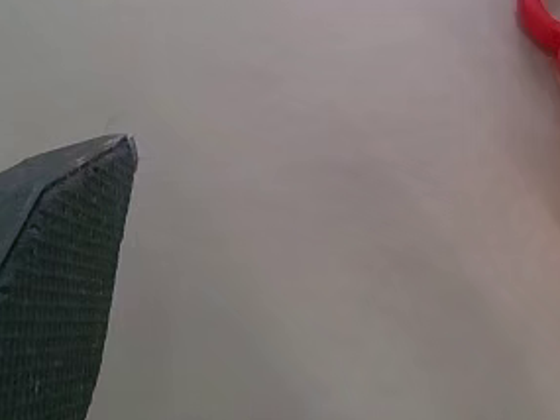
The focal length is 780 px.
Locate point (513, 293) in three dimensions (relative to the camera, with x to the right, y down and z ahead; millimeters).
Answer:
(52, 18, 173)

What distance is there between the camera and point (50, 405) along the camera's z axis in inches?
3.00

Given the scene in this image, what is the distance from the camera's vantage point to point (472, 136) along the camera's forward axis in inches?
7.89

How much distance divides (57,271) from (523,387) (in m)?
0.112

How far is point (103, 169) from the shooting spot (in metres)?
0.092

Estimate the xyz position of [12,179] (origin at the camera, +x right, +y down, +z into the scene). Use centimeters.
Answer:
(-2.7, -0.3, 8.2)

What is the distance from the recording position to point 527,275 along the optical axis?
17.6 centimetres

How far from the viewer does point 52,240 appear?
0.253 ft

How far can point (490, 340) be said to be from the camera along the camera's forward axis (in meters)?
0.165

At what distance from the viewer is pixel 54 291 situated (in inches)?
3.03

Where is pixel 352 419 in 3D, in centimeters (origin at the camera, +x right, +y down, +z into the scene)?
(1.4, 4.0, 15.2)

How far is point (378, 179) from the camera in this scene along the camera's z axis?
191 millimetres

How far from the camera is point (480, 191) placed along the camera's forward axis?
0.189 metres
